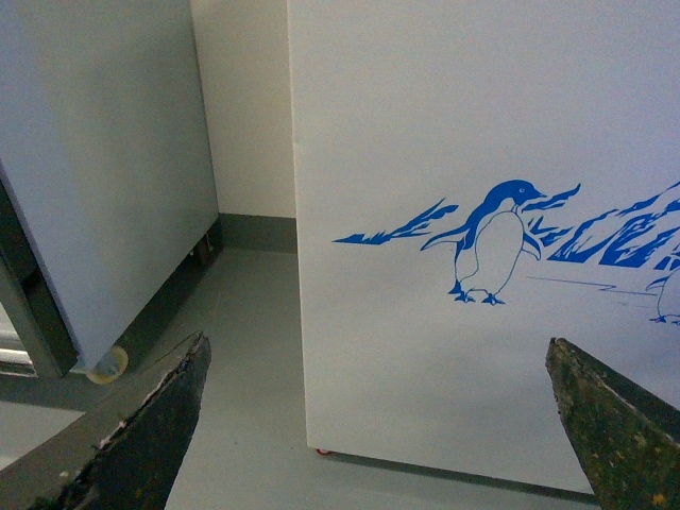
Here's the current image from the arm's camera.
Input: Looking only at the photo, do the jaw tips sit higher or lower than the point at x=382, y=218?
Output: lower
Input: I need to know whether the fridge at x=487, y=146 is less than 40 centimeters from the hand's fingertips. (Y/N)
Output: Y
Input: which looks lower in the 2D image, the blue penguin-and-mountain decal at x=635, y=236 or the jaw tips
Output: the jaw tips
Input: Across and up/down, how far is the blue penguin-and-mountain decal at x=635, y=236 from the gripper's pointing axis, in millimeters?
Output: right 236 millimeters; down 86 millimeters
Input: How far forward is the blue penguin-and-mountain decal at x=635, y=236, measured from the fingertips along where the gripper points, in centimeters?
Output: 23.2 centimeters
